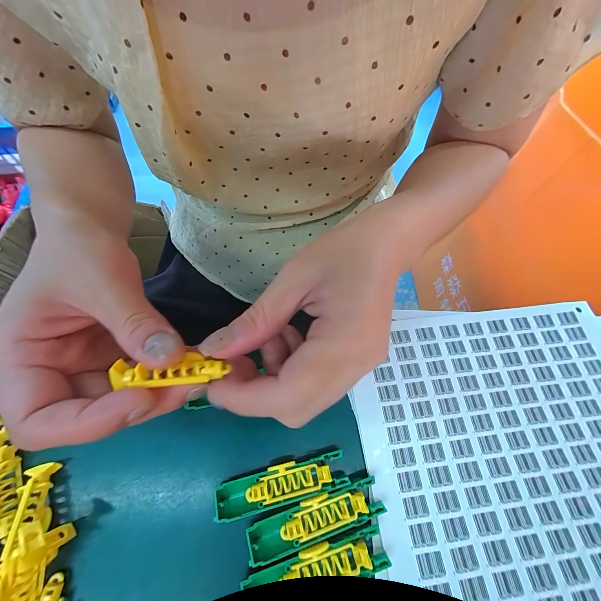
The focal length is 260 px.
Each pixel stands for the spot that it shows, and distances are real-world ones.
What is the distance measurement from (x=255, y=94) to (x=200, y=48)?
0.107 feet

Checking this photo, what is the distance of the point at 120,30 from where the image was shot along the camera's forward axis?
0.12 meters

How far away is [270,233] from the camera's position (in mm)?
298

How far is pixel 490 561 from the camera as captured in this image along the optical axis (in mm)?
147

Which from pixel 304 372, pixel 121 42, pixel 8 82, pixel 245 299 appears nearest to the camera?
pixel 304 372

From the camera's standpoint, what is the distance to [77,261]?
0.12 meters

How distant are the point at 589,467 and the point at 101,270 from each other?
31.2 centimetres

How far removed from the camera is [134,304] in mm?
124

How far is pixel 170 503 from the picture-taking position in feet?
0.51

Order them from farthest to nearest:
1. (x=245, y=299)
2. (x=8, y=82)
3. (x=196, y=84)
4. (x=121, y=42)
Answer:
(x=245, y=299) → (x=8, y=82) → (x=196, y=84) → (x=121, y=42)

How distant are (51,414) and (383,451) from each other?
0.567 ft

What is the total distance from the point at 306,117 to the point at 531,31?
120 mm

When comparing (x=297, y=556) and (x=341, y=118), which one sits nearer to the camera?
(x=297, y=556)

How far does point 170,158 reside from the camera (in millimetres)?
179

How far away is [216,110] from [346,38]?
0.08 meters

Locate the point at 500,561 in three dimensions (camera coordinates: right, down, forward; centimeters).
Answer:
(11.3, 14.8, 14.7)

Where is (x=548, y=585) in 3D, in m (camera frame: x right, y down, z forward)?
(0.136, 0.157, 0.142)

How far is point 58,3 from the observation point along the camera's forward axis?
0.420 ft

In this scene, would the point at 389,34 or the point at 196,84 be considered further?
the point at 196,84

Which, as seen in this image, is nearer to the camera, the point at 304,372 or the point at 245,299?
the point at 304,372

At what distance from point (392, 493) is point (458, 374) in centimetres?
9.3

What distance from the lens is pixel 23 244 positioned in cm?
58.0

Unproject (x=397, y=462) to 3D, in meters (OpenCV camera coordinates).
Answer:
(0.062, 0.104, 0.166)
